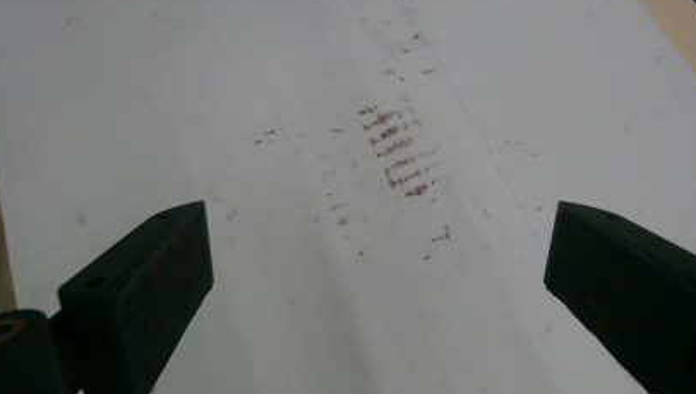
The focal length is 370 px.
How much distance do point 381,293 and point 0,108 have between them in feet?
0.88

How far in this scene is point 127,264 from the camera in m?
0.06

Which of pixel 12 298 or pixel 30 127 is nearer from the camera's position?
pixel 12 298

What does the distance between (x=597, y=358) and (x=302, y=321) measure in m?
0.18

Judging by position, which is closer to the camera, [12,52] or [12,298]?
[12,298]

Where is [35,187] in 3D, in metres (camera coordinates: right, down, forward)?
(-0.190, -0.006, 0.220)

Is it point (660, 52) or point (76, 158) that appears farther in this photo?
point (660, 52)

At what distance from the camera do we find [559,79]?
0.955 feet

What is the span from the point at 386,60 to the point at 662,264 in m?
0.24

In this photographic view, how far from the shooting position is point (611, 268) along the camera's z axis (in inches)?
3.09

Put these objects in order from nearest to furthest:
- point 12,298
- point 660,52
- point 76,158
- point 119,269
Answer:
point 119,269, point 12,298, point 76,158, point 660,52

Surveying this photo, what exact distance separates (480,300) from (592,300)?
15.4cm

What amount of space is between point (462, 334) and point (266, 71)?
21.7 cm

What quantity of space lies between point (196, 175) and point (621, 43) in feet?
1.16

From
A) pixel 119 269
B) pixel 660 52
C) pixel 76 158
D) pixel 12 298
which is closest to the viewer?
pixel 119 269

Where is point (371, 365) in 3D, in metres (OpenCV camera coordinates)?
(0.013, 0.096, 0.212)

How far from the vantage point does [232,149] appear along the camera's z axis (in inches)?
9.52

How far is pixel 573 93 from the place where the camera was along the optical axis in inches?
11.37

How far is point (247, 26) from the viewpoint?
272mm

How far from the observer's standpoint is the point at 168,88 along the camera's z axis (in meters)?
0.25

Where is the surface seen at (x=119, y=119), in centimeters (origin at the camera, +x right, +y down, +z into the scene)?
(-15.0, -5.1, 23.9)

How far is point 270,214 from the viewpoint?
0.760 ft

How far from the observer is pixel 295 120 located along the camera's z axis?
9.97 inches
